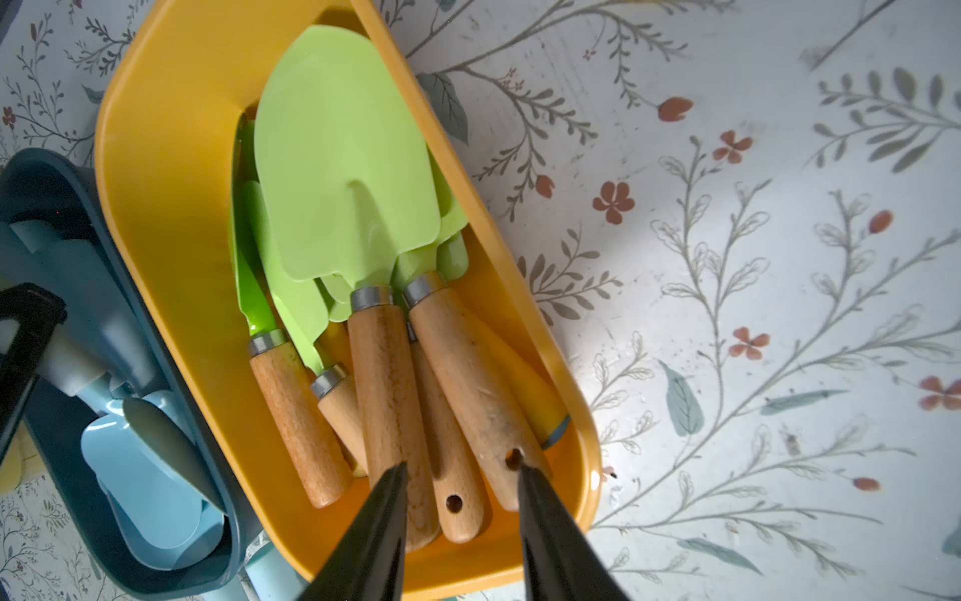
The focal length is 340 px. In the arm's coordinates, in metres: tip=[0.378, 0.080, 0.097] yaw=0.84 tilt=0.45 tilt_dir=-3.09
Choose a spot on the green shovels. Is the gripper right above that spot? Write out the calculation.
Green shovels: pixel (343, 172)
Where the gripper would land: (488, 443)
Gap right in the picture ≈ -0.065 m
Gap up in the picture ≈ 0.089 m
Picture right, in the arm's axes = (cos(yaw), sin(yaw)) = (cos(0.84), sin(0.84)) = (0.667, 0.745)
Picture up, in the arm's axes = (-sin(yaw), cos(yaw)) = (-0.745, 0.667)
Move = gap right × picture right + gap up × picture up = -0.065 × (0.667, 0.745) + 0.089 × (-0.745, 0.667) = (-0.110, 0.011) m
Target = tip + move = (0.378, 0.080) + (-0.110, 0.011) = (0.268, 0.091) m
Length of the move = √((-0.110)² + 0.011²) = 0.111 m
Lined up (within 0.02 m)? 0.111 ≥ 0.02, so no
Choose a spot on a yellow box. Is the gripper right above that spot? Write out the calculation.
Yellow box: pixel (171, 208)
Where the gripper would land: (488, 443)
Gap right in the picture ≈ -0.178 m
Gap up in the picture ≈ 0.078 m
Picture right, in the arm's axes = (cos(yaw), sin(yaw)) = (cos(0.84), sin(0.84)) = (0.667, 0.745)
Picture up, in the arm's axes = (-sin(yaw), cos(yaw)) = (-0.745, 0.667)
Move = gap right × picture right + gap up × picture up = -0.178 × (0.667, 0.745) + 0.078 × (-0.745, 0.667) = (-0.177, -0.081) m
Target = tip + move = (0.378, 0.080) + (-0.177, -0.081) = (0.201, -0.001) m
Length of the move = √((-0.177)² + (-0.081)²) = 0.195 m
Lined up (within 0.02 m)? 0.195 ≥ 0.02, so no
